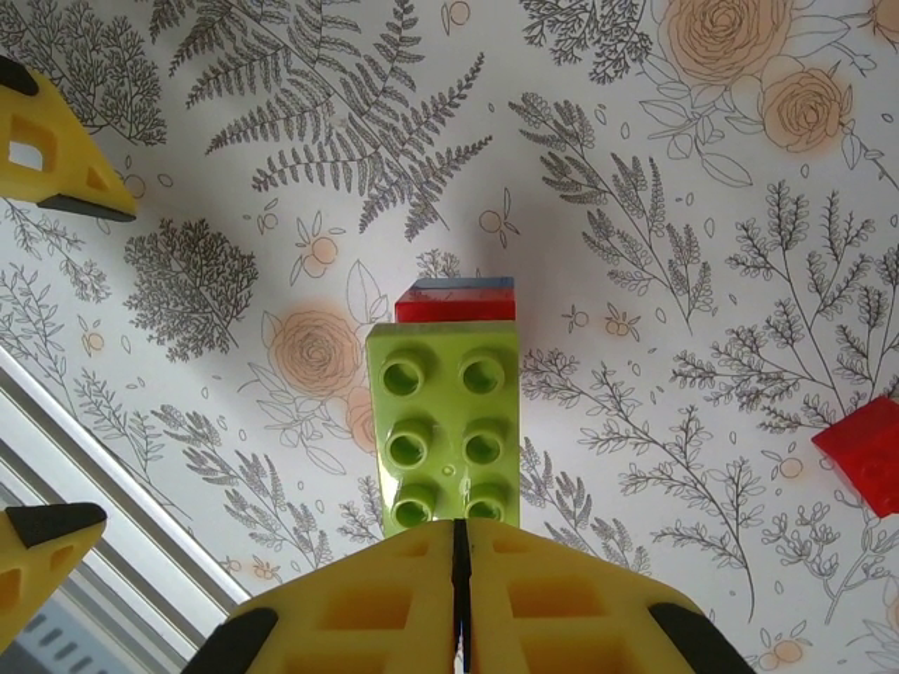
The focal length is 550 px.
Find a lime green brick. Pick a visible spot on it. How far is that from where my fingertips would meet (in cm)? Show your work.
Where the fingertips would meet: at (460, 545), depth ≈ 9.3 cm
Lime green brick: at (447, 428), depth ≈ 12.0 cm
Ahead = object depth - fingertip depth = 12.0 - 9.3 = 2.7 cm
Right of the fingertips ≈ -0.3 cm
Down from the fingertips ≈ -1.5 cm
Straight-line distance = √(ahead² + right² + down²) = √(2.7² + (-0.3)² + (-1.5)²) = 3.1 cm
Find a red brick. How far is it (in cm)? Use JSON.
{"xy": [865, 450], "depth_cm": 20.1}
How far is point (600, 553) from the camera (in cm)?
24.5
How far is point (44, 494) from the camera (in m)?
0.266
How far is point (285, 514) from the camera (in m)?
0.255
